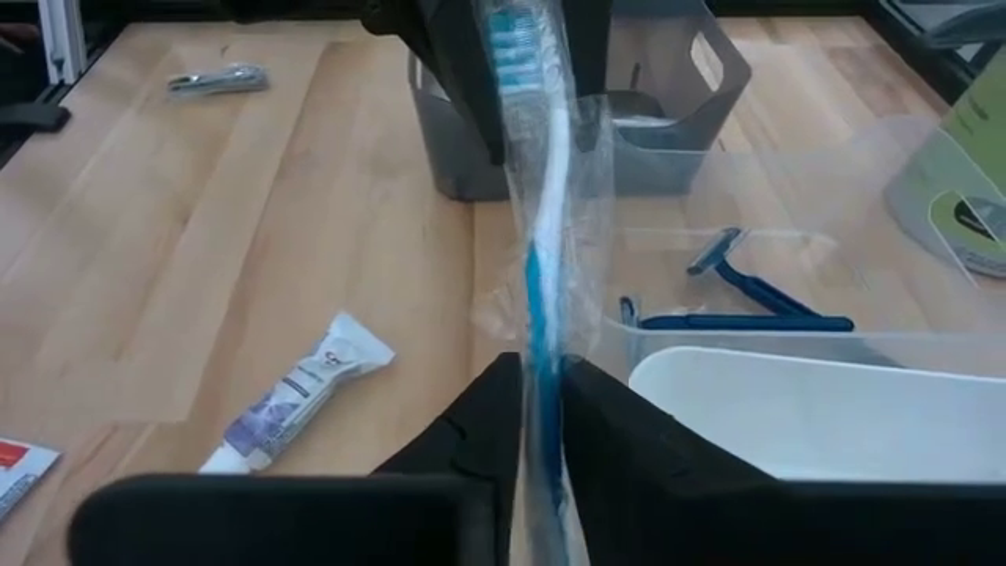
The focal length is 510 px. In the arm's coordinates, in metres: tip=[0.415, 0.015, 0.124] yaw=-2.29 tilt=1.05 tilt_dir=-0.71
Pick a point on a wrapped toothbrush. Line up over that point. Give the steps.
Wrapped toothbrush: at (532, 236)
Where the gripper would land: (549, 373)
Offset right in the image ≈ -0.004 m
Offset up in the image ≈ 0.022 m
Image right, in the arm's axes = (cos(yaw), sin(yaw)) = (cos(-2.29), sin(-2.29)) = (-0.659, -0.752)
Image up, in the arm's axes = (-sin(yaw), cos(yaw)) = (0.752, -0.659)
Move = offset right × image right + offset up × image up = -0.004 × (-0.659, -0.752) + 0.022 × (0.752, -0.659) = (0.019, -0.011) m
New position = tip + move = (0.415, 0.015) + (0.019, -0.011) = (0.434, 0.004) m
Distance to move = √(0.019² + (-0.011)²) = 0.022 m
Lined up to begin with (within 0.02 m)? 0.022 ≥ 0.02, so no
